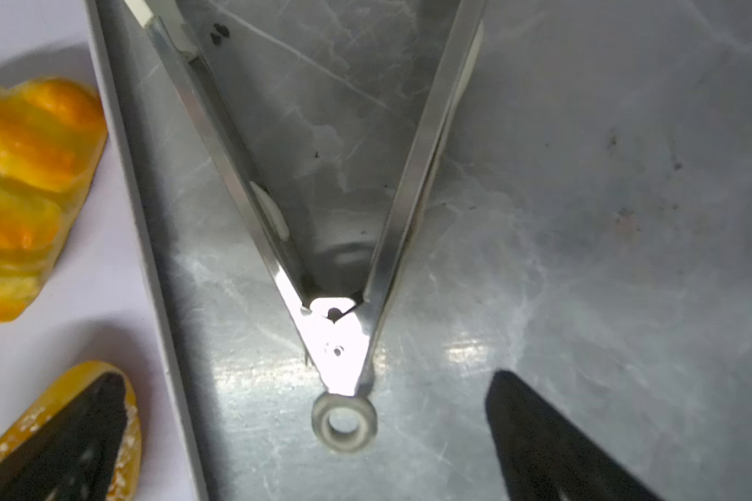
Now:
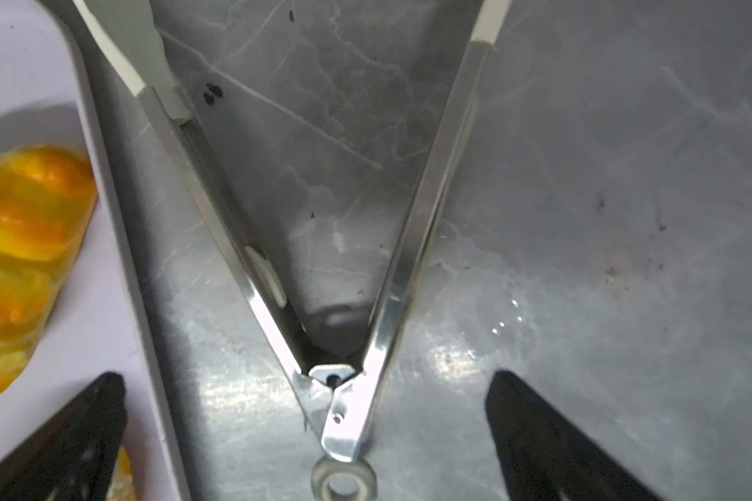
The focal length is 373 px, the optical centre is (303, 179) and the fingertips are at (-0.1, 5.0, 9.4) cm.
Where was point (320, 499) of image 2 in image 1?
[320, 434]
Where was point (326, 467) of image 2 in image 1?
[326, 401]
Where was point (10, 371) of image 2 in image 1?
[22, 297]
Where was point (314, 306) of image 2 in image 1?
[318, 247]
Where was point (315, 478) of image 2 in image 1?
[315, 413]
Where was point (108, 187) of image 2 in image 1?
[117, 127]
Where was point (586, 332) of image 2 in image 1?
[596, 274]
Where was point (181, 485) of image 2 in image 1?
[184, 420]
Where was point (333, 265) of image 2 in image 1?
[337, 205]
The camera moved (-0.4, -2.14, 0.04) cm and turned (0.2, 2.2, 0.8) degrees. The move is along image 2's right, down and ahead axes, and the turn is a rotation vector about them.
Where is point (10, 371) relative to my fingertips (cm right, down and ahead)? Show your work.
Match in image 1: (22, 297)
Lens distortion: small
Corrected for the turn = (22, 297) rotated by (-0.2, -2.2, -0.8) degrees = (0, 306)
Parallax in y = 306 - 371 = -65 px
Pixels from centre = 306 - 179 = 127 px
Depth = (focal length * move down - pixels from centre * move ahead) / parallax = (373 * (-2.14) - 127 * 0.04) / (-65) = (-798.22 - 5.08) / (-65) = -803.3 / (-65) = 12.4 cm
Right of the camera: about -9.9 cm
Down from the camera: about 6.0 cm
From the fingertips = (right, down, depth) - fingertips = (-9.9, 6.0, 12.4) - (-0.1, 5.0, 9.4) = (-9.8, 1.0, 3.0) cm
Is that point where the fingertips would close? no
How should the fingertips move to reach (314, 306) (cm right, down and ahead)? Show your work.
Match in image 1: (318, 247)
Lens distortion: small
Corrected for the turn = (318, 247) rotated by (-0.2, -2.2, -0.8) degrees = (305, 248)
Parallax in y = 248 - 306 = -58 px
Pixels from centre = 248 - 179 = 69 px
Depth = (focal length * move down - pixels from centre * move ahead) / parallax = (373 * (-2.14) - 69 * 0.04) / (-58) = (-798.22 - 2.76) / (-58) = -800.98 / (-58) = 13.8 cm
Right of the camera: about 0.4 cm
Down from the camera: about 4.5 cm
From the fingertips = (right, down, depth) - fingertips = (0.4, 4.5, 13.8) - (-0.1, 5.0, 9.4) = (0.5, -0.5, 4.4) cm
Is that point where the fingertips would close? no
